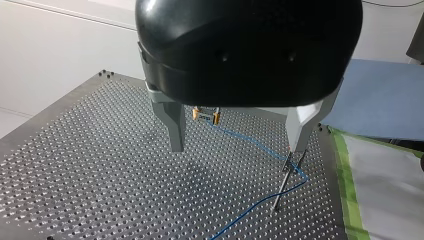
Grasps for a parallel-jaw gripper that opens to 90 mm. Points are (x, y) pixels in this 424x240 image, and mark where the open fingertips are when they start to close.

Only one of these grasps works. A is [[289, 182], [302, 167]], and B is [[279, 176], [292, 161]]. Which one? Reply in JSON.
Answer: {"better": "B", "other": "misses"}

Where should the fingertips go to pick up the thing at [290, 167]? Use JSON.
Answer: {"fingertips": [[278, 166], [297, 173]]}

